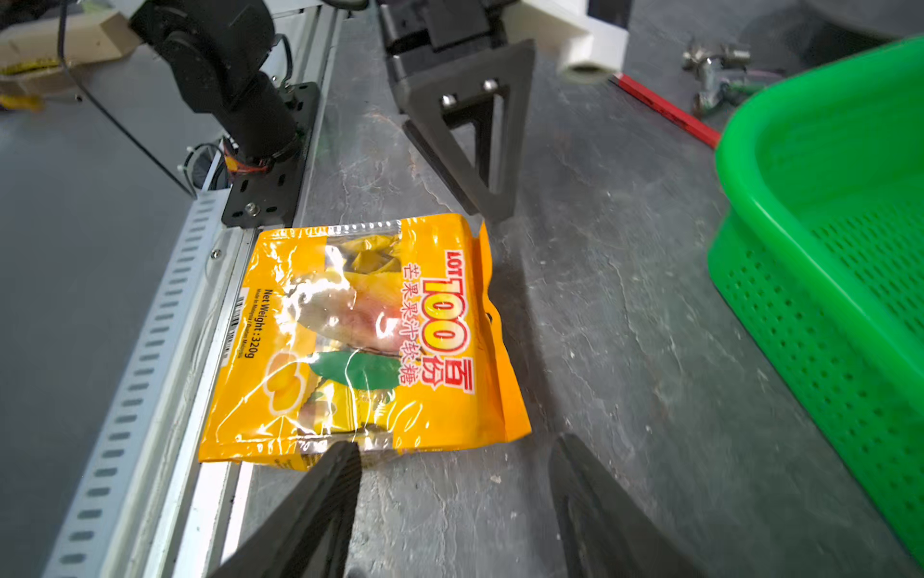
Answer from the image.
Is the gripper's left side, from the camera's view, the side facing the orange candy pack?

Yes.

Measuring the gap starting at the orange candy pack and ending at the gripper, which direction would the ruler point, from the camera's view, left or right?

Right.

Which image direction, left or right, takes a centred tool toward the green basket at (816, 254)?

Right.

